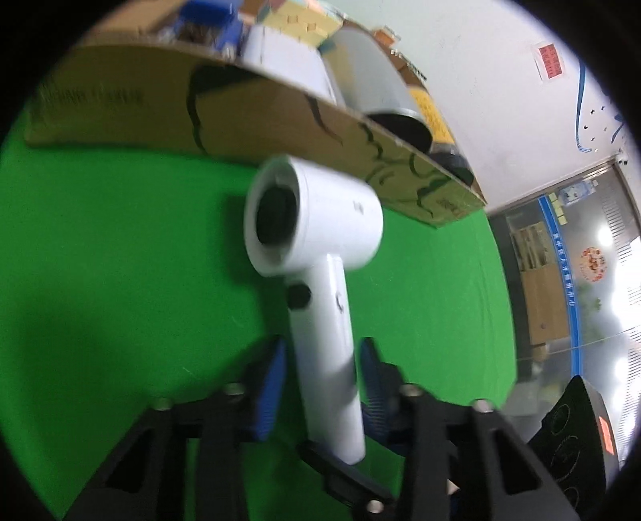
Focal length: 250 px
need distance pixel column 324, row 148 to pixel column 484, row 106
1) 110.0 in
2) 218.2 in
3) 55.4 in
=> 3) 55.4 in
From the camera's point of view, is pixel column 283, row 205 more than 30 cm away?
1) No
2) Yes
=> 1) No
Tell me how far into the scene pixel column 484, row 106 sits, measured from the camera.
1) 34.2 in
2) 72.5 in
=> 1) 34.2 in
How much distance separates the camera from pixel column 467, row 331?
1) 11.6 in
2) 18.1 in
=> 1) 11.6 in
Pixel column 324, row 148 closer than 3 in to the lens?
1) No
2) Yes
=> 1) No
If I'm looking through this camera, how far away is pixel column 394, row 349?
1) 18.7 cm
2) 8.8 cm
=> 1) 18.7 cm
